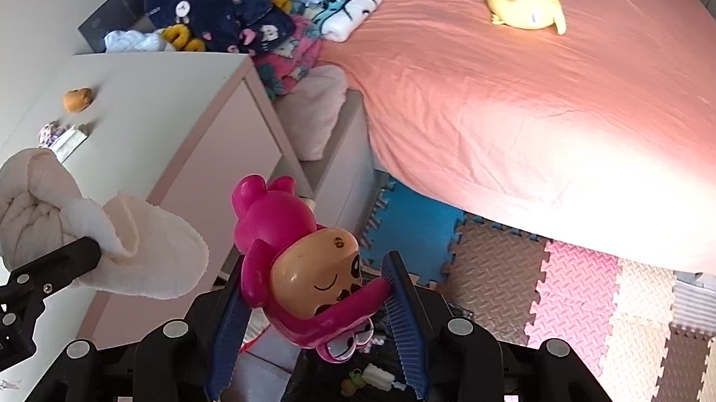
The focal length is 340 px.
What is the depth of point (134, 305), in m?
0.284
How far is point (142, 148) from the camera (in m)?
0.317
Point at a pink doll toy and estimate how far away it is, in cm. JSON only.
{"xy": [301, 269], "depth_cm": 9.3}
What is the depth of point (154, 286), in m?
0.155
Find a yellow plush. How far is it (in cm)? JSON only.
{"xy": [520, 1], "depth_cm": 62.2}
